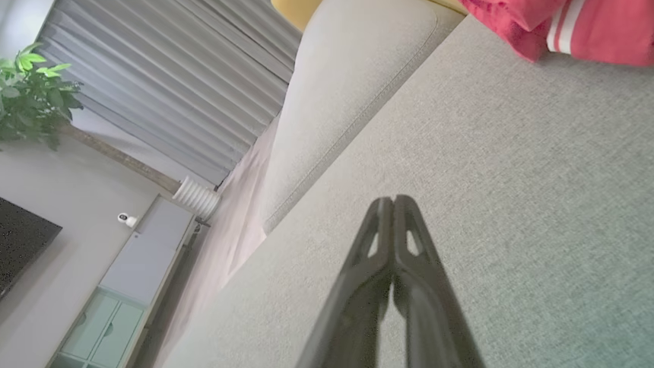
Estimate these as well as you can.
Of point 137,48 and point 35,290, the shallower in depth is point 35,290.
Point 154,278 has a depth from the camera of 9ft.
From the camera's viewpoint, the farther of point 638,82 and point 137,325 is point 137,325.
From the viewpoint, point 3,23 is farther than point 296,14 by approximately 2ft.
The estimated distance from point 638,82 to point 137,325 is 9ft.
